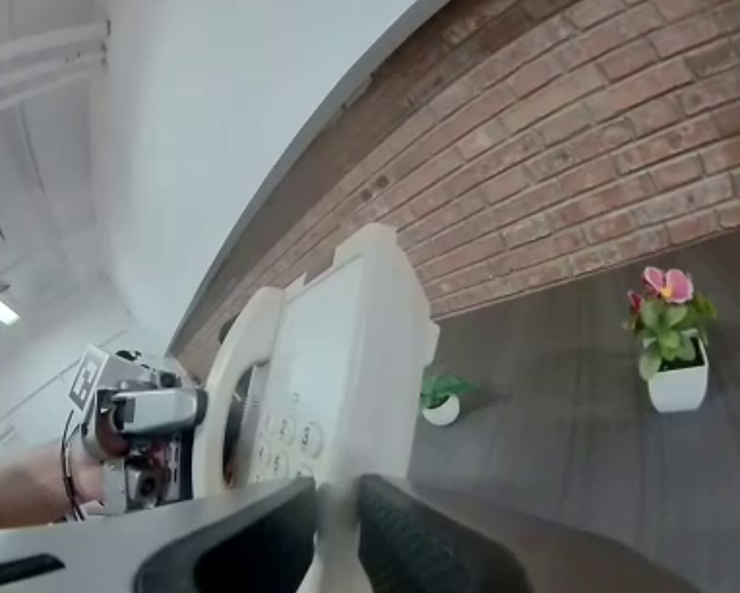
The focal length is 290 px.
<question>Estimate the true distance between the surface at [483, 111] and the surface at [107, 450]. Answer in centimetres. Round it.</question>
<answer>84 centimeters.</answer>
<question>What's the depth of the surface at [252, 142] in this frame? Answer in centimetres. Round it.</question>
<answer>82 centimeters.</answer>
<question>Who's closer to the camera, the surface at [285, 173] or the surface at [483, 111]?</question>
<answer>The surface at [483, 111].</answer>
